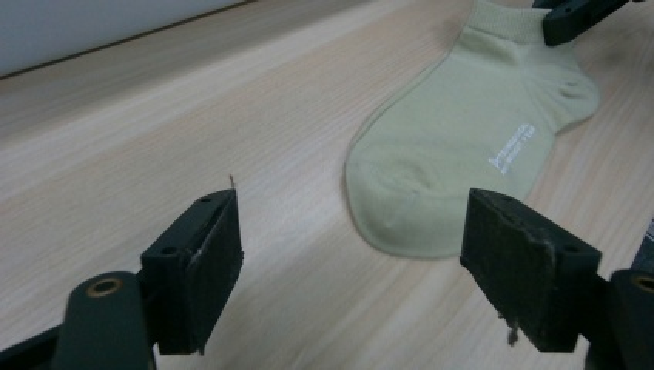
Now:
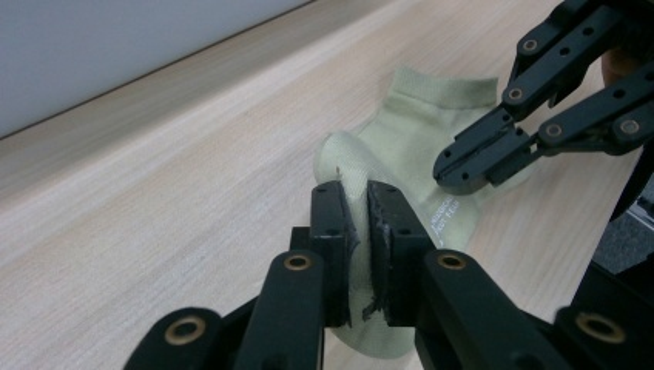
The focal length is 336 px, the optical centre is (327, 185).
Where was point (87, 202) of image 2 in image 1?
[103, 142]
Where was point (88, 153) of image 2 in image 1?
[108, 94]
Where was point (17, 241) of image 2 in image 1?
[27, 174]
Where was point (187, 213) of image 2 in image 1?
[209, 161]
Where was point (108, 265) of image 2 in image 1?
[122, 207]
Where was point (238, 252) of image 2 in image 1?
[262, 204]
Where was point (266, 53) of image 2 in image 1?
[296, 15]
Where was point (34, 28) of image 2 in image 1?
out of view
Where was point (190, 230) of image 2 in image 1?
[211, 178]
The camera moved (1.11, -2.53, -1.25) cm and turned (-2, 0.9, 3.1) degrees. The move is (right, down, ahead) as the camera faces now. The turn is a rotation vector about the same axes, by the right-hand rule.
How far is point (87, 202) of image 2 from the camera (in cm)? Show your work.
Same point in image 1: (103, 142)
Lens distortion: small
Corrected for the turn = (103, 142) rotated by (2, -0.9, -3.1) degrees = (92, 142)
Shift in y = 142 - 202 = -60 px
Pixels from centre = 142 - 185 = -43 px
Depth = (focal length * move down - pixels from centre * move ahead) / shift = (336 * (-2.53) - (-43) * (-1.25)) / (-60) = (-850.08 - 53.75) / (-60) = -903.83 / (-60) = 15.1 cm
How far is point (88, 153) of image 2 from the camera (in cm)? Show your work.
Same point in image 1: (108, 94)
Lens distortion: small
Corrected for the turn = (108, 94) rotated by (2, -0.9, -3.1) degrees = (93, 93)
Shift in y = 93 - 153 = -60 px
Pixels from centre = 93 - 185 = -92 px
Depth = (focal length * move down - pixels from centre * move ahead) / shift = (336 * (-2.53) - (-92) * (-1.25)) / (-60) = (-850.08 - 115) / (-60) = -965.08 / (-60) = 16.1 cm
